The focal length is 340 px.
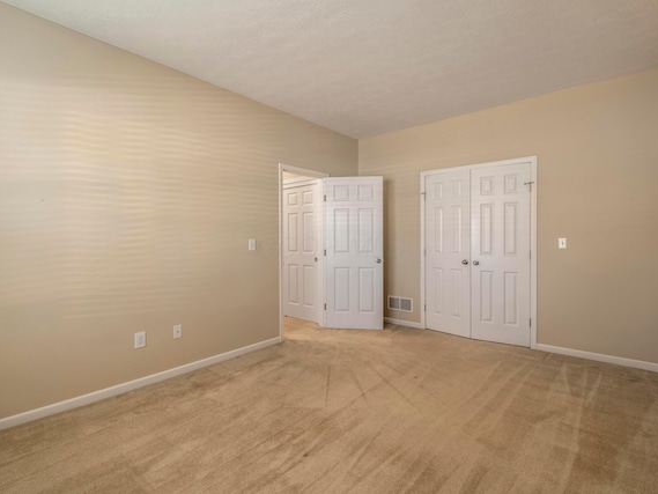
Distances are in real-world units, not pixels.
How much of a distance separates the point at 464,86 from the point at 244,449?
11.4ft

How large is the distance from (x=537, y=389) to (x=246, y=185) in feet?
10.4

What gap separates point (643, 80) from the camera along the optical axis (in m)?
2.95

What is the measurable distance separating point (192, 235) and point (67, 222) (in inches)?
36.4

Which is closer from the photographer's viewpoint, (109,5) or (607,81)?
(109,5)

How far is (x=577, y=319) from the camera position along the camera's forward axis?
332cm

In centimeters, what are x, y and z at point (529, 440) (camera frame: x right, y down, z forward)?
(118, 114, 198)

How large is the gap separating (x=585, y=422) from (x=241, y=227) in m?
3.17

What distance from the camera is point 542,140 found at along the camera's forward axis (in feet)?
11.4

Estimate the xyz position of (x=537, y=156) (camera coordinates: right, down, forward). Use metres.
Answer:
(2.19, -0.95, 3.53)

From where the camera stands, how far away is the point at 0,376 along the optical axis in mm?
2120

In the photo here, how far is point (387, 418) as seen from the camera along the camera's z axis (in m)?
2.24

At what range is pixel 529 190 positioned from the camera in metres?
3.58

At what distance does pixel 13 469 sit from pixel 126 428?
52cm

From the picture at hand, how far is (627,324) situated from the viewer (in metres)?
3.06

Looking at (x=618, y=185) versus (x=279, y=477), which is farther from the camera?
(x=618, y=185)

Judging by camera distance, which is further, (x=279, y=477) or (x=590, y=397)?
(x=590, y=397)

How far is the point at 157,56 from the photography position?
2.72m

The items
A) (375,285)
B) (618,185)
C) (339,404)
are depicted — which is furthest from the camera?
(375,285)

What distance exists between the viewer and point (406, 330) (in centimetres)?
440

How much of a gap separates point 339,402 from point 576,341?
255 centimetres

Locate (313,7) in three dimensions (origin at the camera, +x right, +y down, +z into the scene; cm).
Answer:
(-10, -152, 214)

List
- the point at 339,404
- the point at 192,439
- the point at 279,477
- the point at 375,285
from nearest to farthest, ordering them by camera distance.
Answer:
the point at 279,477, the point at 192,439, the point at 339,404, the point at 375,285
